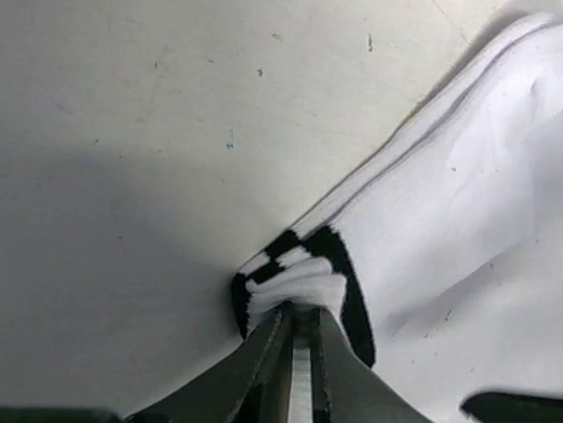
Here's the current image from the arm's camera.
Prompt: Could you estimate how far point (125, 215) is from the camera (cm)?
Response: 11.8 centimeters.

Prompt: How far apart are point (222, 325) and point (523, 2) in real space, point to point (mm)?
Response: 143 millimeters.

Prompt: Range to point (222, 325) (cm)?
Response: 15.1 centimeters.

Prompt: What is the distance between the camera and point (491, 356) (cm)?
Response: 31.0 centimeters.

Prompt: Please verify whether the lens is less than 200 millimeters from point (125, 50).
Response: Yes.

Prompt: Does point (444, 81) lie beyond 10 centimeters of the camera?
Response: Yes.

